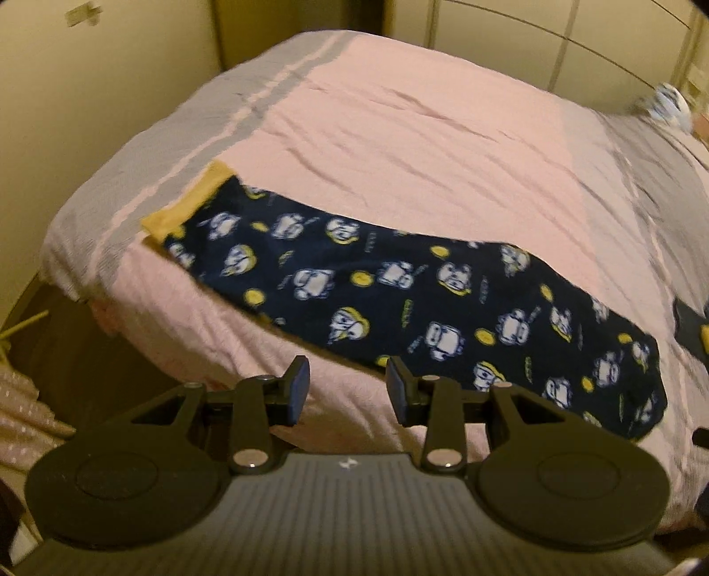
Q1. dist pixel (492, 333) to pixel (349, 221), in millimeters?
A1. around 275 mm

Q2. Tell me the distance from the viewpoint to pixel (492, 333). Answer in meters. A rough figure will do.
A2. around 0.42 m

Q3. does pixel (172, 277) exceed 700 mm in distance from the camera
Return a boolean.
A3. false

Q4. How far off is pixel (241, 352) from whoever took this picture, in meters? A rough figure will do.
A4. around 0.43 m

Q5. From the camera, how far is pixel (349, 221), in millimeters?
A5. around 517 mm

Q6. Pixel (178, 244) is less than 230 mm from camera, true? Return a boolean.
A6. false

